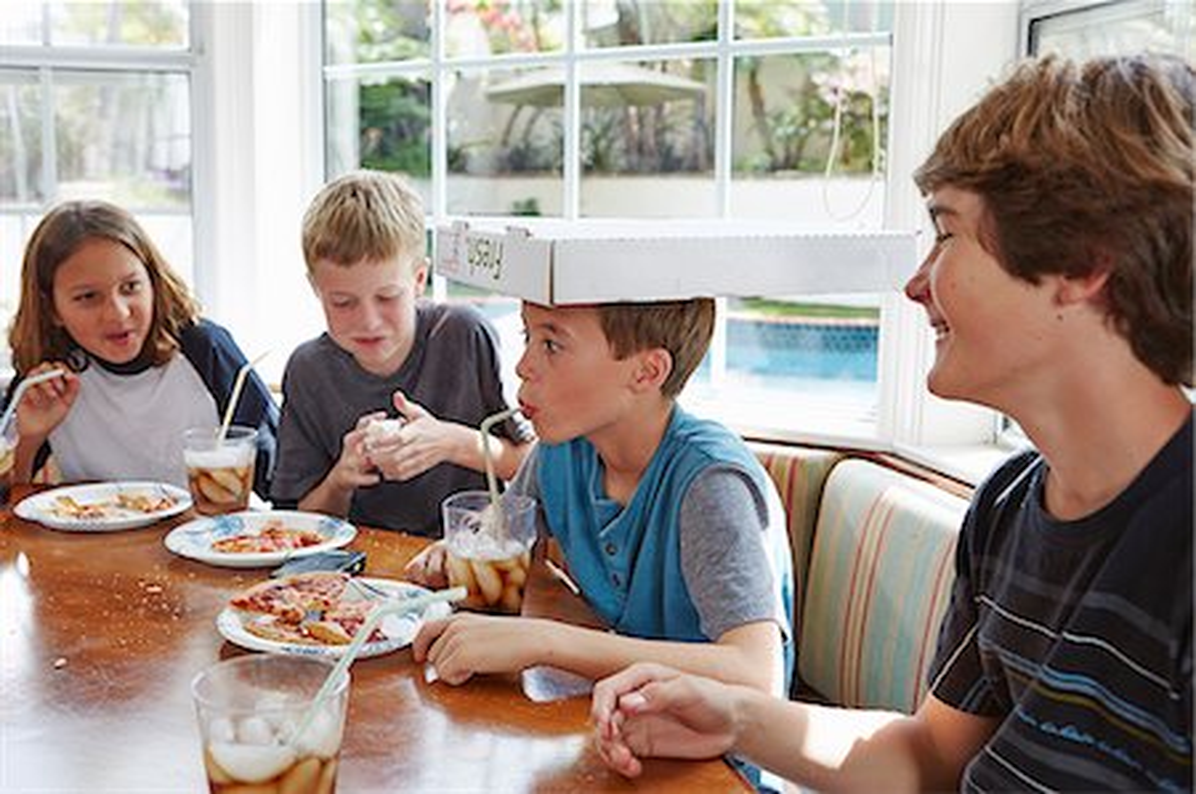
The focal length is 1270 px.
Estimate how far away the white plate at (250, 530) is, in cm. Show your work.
Opposite edges: (164, 544), (357, 534)
Real size ~ 27.7 cm
Size in pixels = sqrt((357 - 164)**2 + (544 - 534)**2) = 193 px
Depth = focal length * real size / size in pixels = 1270 * 27.7 / 193 = 182.3 cm
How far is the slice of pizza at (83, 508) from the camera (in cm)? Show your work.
Opposite edges: (52, 504), (108, 514)
Real size ~ 8.8 cm
Size in pixels = sqrt((108 - 52)**2 + (514 - 504)**2) = 57 px
Depth = focal length * real size / size in pixels = 1270 * 8.8 / 57 = 196.1 cm
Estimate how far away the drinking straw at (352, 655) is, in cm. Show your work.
Opposite edges: (289, 738), (465, 586)
Real size ~ 18.2 cm
Size in pixels = sqrt((465 - 289)**2 + (738 - 586)**2) = 233 px
Depth = focal length * real size / size in pixels = 1270 * 18.2 / 233 = 99.2 cm
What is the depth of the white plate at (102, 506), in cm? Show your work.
Opposite edges: (13, 509), (191, 505)
Real size ~ 27.5 cm
Size in pixels = sqrt((191 - 13)**2 + (509 - 505)**2) = 178 px
Depth = focal length * real size / size in pixels = 1270 * 27.5 / 178 = 196.2 cm
